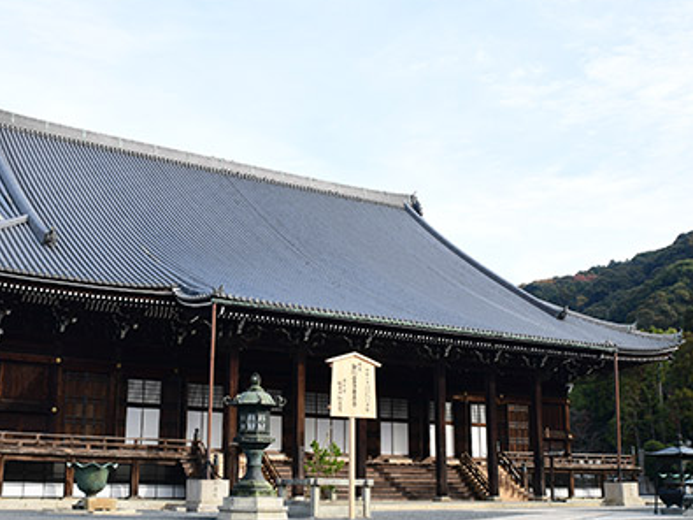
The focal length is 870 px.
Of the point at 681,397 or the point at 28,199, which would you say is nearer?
the point at 28,199

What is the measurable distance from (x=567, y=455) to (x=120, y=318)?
16.0m

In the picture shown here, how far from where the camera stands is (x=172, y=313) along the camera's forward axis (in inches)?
875

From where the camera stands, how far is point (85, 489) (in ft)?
59.6

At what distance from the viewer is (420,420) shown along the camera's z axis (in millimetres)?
28591

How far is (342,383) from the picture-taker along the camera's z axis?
17948 millimetres

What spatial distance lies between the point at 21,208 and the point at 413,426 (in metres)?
14.0

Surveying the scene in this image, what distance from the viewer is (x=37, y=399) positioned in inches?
841

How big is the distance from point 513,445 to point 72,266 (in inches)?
663

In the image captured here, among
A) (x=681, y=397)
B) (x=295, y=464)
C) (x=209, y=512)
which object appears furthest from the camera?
(x=681, y=397)

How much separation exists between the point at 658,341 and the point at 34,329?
20.5 metres

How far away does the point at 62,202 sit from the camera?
26.1m

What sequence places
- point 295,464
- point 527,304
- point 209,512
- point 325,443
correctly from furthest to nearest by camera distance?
1. point 527,304
2. point 325,443
3. point 295,464
4. point 209,512

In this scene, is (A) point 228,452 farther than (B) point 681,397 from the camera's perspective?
No

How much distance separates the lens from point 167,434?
2344 centimetres

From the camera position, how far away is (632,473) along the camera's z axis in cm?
2875

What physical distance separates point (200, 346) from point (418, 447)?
341 inches

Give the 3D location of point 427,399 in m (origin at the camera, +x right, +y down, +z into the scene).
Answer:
(2.61, 4.55, 28.51)

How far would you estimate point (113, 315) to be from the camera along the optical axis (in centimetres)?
2216

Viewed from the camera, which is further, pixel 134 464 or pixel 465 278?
pixel 465 278

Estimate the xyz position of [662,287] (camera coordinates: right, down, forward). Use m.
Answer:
(26.46, 2.31, 75.07)

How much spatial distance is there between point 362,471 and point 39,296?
10.1m

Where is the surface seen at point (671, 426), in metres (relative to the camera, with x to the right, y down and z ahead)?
(20.10, 10.32, 55.38)
